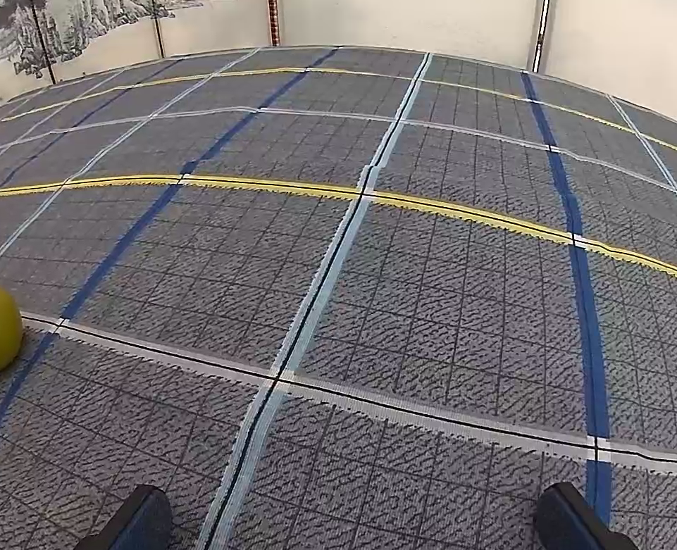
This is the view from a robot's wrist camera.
Input: Looking at this photo, is pixel x=245, y=339 or pixel x=502, y=504 farther from where the picture was taken?
Output: pixel x=245, y=339
Input: Camera distance of pixel x=32, y=182, in millimeters?
Output: 275 mm
Input: Is it more than 800 mm from the camera to pixel x=321, y=58?
Output: no
Input: quick q: pixel x=656, y=80 under 300 mm from the cam?
Output: no
